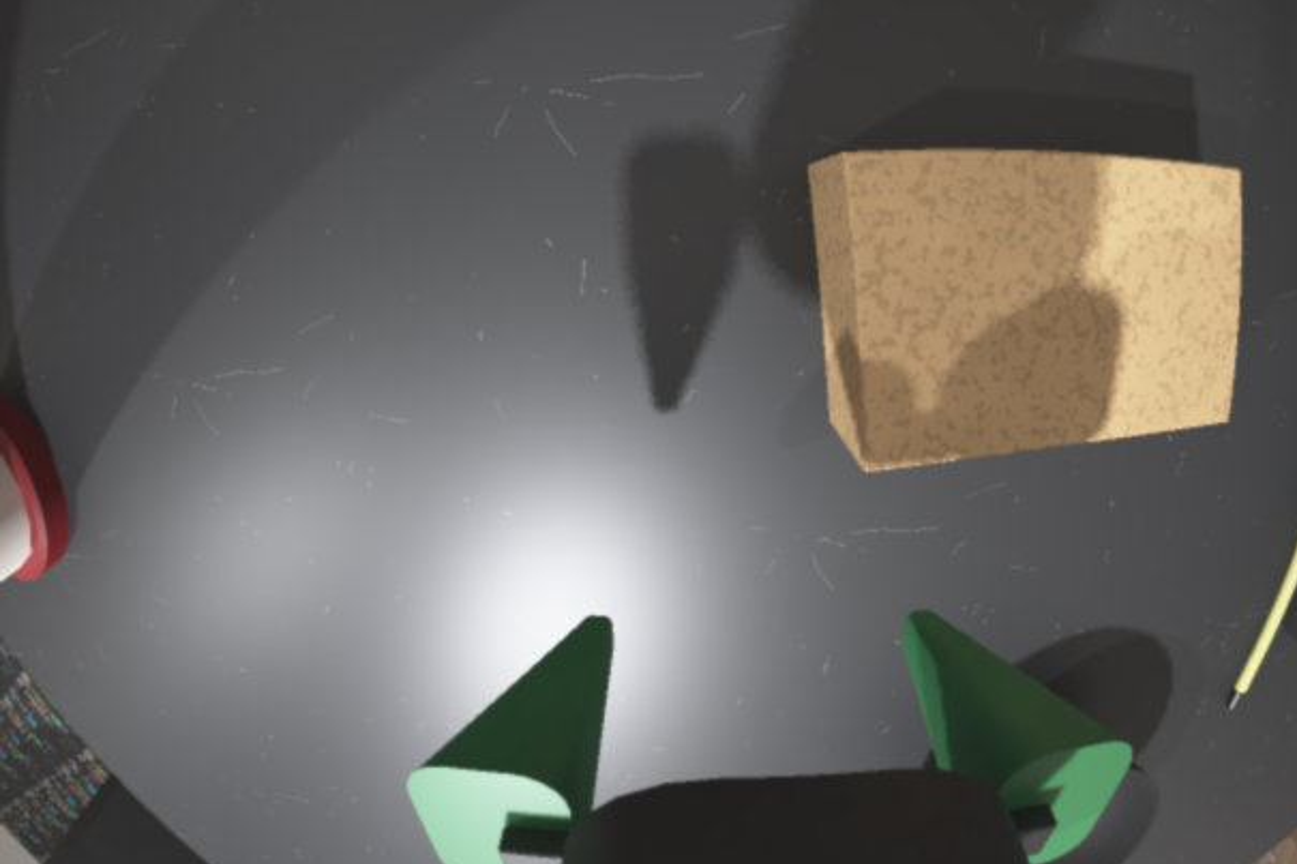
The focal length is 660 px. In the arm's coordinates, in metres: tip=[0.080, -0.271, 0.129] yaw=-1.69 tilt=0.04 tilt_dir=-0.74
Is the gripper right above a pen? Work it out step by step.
Pen: pixel (1276, 607)
Where the gripper would land: (742, 526)
Offset right in the image ~ 0.278 m
Offset up in the image ~ -0.058 m
Image right, in the arm's axes = (cos(yaw), sin(yaw)) = (cos(-1.69), sin(-1.69)) = (-0.119, -0.993)
Image up, in the arm's axes = (-sin(yaw), cos(yaw)) = (0.993, -0.119)
Move = offset right * image right + offset up * image up = 0.278 * (-0.119, -0.993) + (-0.058) * (0.993, -0.119) = (-0.091, -0.269) m
Goal = tip + move = (0.080, -0.271) + (-0.091, -0.269) = (-0.011, -0.540) m
Length of the move = sqrt((-0.091)**2 + (-0.269)**2) = 0.284 m
Lined up (within 0.02 m)? 0.284 >= 0.02, so no
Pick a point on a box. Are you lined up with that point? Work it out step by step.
Box: pixel (1023, 299)
Where the gripper would land: (742, 526)
Offset right in the image ~ 0.065 m
Offset up in the image ~ 0.081 m
Image right, in the arm's axes = (cos(yaw), sin(yaw)) = (cos(-1.69), sin(-1.69)) = (-0.119, -0.993)
Image up, in the arm's axes = (-sin(yaw), cos(yaw)) = (0.993, -0.119)
Move = offset right * image right + offset up * image up = 0.065 * (-0.119, -0.993) + 0.081 * (0.993, -0.119) = (0.073, -0.074) m
Goal = tip + move = (0.080, -0.271) + (0.073, -0.074) = (0.153, -0.345) m
Length of the move = sqrt(0.073**2 + (-0.074)**2) = 0.104 m
Lined up (within 0.02 m)? 0.104 >= 0.02, so no
